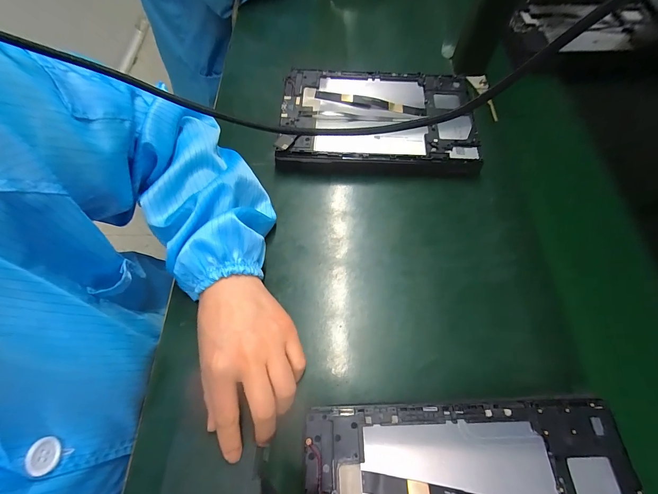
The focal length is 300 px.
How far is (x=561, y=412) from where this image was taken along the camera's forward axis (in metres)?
0.240

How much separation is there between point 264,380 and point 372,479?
108 millimetres

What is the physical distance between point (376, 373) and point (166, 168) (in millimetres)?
274

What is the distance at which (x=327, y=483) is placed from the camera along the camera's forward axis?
0.717ft

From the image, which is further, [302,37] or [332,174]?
[302,37]

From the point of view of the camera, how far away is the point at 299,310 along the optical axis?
0.301 metres

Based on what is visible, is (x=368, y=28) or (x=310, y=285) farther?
(x=368, y=28)

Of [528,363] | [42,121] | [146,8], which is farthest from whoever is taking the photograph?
[146,8]

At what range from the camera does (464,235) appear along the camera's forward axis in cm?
33.4

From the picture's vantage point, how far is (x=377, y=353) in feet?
0.921

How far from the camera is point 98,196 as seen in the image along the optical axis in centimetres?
23.4

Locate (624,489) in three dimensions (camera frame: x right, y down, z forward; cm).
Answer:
(21.5, 17.7, 22.0)

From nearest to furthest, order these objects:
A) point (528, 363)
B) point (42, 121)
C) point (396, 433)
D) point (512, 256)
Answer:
point (42, 121)
point (396, 433)
point (528, 363)
point (512, 256)

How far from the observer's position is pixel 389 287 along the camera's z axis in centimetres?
31.2

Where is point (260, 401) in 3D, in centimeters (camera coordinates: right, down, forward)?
(-5.0, 11.4, 22.2)

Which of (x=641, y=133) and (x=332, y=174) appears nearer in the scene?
(x=332, y=174)

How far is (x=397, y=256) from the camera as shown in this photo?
32.2 cm

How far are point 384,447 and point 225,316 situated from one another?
159 mm

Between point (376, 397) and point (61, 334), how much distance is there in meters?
0.237

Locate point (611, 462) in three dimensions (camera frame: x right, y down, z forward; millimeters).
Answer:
(213, 162, 227)

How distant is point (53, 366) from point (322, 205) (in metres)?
0.265

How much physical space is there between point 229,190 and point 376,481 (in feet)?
0.869

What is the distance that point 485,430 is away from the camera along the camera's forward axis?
0.236 meters
